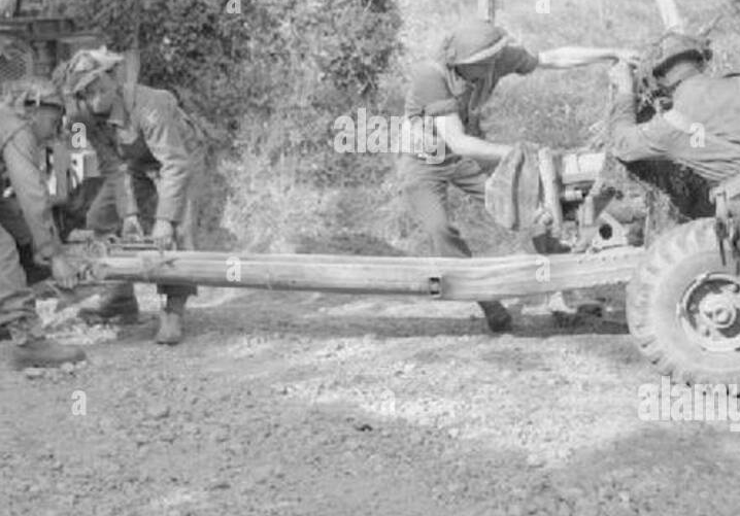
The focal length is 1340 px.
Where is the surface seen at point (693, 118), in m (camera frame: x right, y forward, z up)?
(1.41, 5.81, 0.61)

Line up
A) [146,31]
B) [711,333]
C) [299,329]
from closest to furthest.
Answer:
[711,333]
[299,329]
[146,31]

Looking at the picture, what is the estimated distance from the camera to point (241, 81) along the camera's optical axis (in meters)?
10.6

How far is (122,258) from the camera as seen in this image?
7.29 m

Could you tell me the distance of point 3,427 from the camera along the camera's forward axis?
6.42 metres

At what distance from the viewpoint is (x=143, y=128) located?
7.50 m

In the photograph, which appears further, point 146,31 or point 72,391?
point 146,31

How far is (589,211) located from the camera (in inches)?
268

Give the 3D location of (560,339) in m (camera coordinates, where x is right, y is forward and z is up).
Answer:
(1.03, 7.29, -0.44)

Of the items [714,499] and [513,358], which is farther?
[513,358]

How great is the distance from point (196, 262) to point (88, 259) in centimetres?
61

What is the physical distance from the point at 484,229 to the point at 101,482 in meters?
4.65

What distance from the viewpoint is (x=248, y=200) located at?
10.3 meters

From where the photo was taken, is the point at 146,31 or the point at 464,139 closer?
the point at 464,139

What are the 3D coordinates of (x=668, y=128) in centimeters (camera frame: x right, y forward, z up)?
(132, 586, 57)

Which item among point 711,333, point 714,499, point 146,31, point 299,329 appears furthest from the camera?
point 146,31

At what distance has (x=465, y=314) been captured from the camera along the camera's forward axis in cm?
805

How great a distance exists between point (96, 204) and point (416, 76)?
2236 mm

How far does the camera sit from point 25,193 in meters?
7.09

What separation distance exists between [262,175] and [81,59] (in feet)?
10.1

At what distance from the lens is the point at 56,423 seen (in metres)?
6.44

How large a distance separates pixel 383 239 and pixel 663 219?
3.38 metres

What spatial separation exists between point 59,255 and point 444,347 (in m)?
2.13
